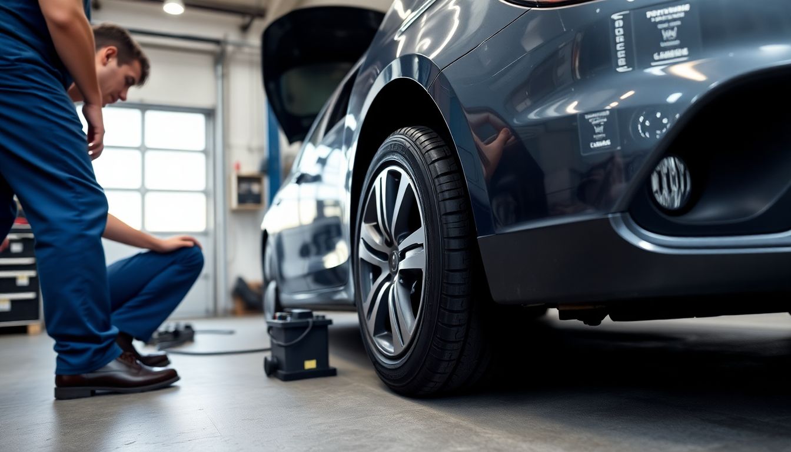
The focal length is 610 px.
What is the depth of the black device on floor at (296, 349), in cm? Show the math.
Edges: (264, 369), (336, 369)
True size ≈ 22.9 cm
Size in the image = 336 - 264 = 72 px
Distance from the camera = focal length × true size / size in the image = 610 × 22.9 / 72 = 194.0 cm
